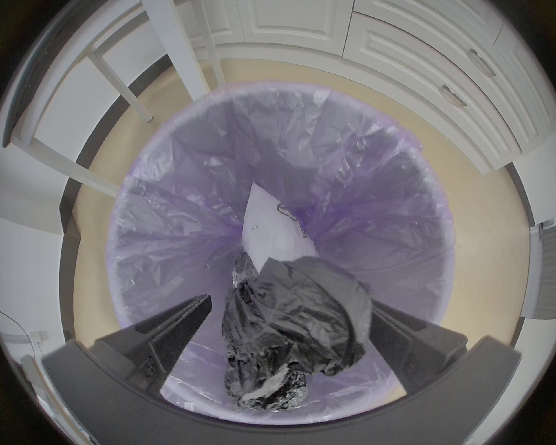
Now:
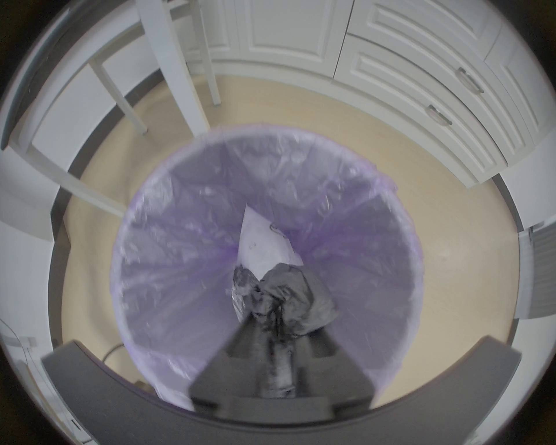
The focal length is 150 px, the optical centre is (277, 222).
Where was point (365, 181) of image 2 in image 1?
[391, 136]
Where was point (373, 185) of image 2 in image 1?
[399, 140]
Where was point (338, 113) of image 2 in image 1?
[349, 91]
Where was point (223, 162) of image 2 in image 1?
[229, 123]
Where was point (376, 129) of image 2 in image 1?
[389, 107]
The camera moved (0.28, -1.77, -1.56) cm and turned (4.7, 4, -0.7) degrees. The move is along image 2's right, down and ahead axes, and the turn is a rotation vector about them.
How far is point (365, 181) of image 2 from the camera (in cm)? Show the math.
Same point in image 1: (391, 136)
Lens distortion: too large to triangulate
Estimated depth ~ 10.3 cm
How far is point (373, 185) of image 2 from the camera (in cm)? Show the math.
Same point in image 1: (399, 140)
Lens distortion: too large to triangulate
Estimated depth ~ 10.1 cm
